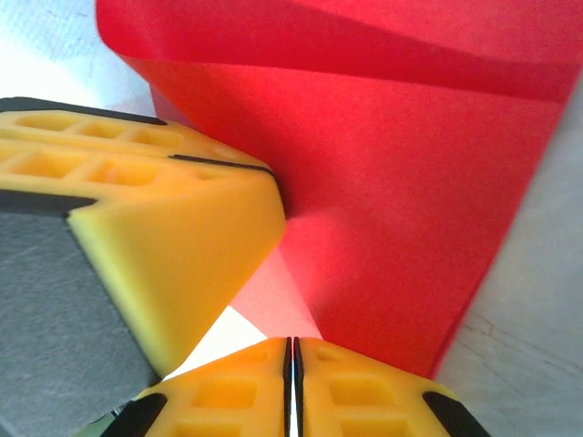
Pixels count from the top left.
Checking: how far is the spot at 475,346 from my camera right now, in centimeters?

6.3

What's the camera's distance to the spot at 203,67, in centimeters?

7.2

distance from camera to the spot at 36,285, in centimeters?

5.1

Camera distance of the spot at 311,83, in centimeters?

6.0

Work out how far the spot at 249,186 is from the camera's viewpoint. (in centimeters)

6.9

Tell me how far into the scene the spot at 343,395 sits, measured from the camera. (in centimeters)

7.0

